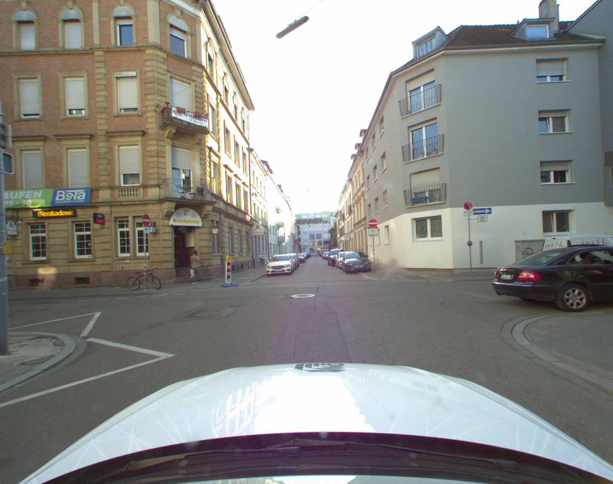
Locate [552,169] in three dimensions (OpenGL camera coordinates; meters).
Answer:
(13.33, 3.88, -16.01)

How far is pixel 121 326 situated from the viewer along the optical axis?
7045 mm

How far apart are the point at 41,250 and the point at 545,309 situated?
2418cm

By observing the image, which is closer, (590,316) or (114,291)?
(590,316)

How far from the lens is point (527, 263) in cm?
713

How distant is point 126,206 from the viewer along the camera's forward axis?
16476 millimetres

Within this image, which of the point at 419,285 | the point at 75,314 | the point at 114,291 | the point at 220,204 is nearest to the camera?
the point at 75,314

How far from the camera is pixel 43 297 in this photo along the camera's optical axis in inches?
551

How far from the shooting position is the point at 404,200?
1776 centimetres

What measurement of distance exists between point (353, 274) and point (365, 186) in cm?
1371

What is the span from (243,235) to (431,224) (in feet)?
54.6

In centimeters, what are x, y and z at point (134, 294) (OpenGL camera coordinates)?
(-775, -237, -1386)

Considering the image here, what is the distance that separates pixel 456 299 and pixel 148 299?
1034cm

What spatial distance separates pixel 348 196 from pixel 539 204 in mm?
32720

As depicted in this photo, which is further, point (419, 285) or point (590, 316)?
point (419, 285)

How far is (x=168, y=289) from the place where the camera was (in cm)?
1451

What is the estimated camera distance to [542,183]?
1570 centimetres

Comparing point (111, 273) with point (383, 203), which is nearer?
point (111, 273)

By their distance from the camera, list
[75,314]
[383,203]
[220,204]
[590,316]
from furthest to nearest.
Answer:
[383,203], [220,204], [75,314], [590,316]

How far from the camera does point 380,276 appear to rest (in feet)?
53.8

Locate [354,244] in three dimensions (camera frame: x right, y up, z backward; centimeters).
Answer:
(669, -32, -4194)

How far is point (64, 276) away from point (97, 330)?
12.7 m

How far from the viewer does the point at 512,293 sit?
7077 mm
